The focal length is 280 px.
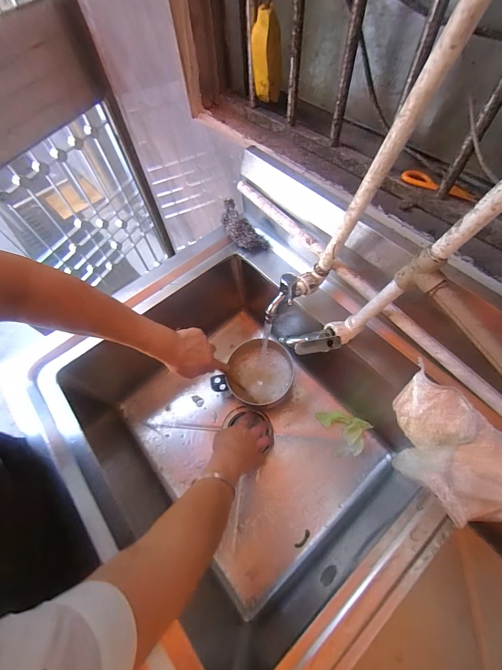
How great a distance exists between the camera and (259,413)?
65.4 cm

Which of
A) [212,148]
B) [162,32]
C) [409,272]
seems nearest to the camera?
[409,272]

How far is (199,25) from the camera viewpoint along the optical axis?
57.3 centimetres

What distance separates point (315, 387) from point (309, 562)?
0.328m

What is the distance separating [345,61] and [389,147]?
234 millimetres

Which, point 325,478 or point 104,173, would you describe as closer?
point 325,478

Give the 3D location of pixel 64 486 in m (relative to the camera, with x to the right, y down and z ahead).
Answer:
(-0.266, 0.217, 0.404)

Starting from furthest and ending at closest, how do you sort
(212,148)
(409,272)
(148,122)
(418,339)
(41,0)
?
1. (212,148)
2. (148,122)
3. (41,0)
4. (418,339)
5. (409,272)

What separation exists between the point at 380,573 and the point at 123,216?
1268mm

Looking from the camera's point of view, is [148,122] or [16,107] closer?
[16,107]

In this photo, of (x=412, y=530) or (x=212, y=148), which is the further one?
(x=212, y=148)

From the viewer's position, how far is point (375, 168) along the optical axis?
306mm

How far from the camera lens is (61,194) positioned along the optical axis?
2.930 ft

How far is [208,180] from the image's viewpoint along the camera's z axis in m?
1.199

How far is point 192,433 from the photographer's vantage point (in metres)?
0.646

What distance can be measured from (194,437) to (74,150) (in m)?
0.925

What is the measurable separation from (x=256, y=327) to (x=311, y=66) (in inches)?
20.75

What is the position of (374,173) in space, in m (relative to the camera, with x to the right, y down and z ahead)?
(0.136, -0.177, 0.311)

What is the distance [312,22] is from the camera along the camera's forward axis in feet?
1.512

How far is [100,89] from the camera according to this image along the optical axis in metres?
0.841

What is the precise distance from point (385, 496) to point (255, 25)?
34.15 inches

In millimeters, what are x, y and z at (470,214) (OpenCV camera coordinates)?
(205, -112, 264)

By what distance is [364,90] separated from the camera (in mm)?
472
